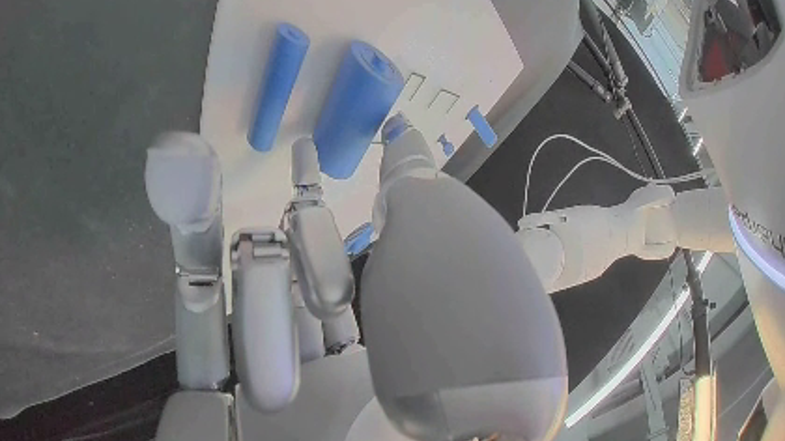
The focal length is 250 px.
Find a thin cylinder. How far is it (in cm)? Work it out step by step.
Pixel: (277, 86)
Edges: (261, 149), (295, 29)
Size in the image = √((295 - 261)² + (149 - 29)²) = 125 px
Physical size ≈ 4.8 cm
Depth = focal length · physical size / size in the image = 250 · 4.8 / 125 = 9.6 cm
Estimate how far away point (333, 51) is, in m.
0.12
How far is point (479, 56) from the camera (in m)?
0.20
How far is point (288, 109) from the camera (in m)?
0.13
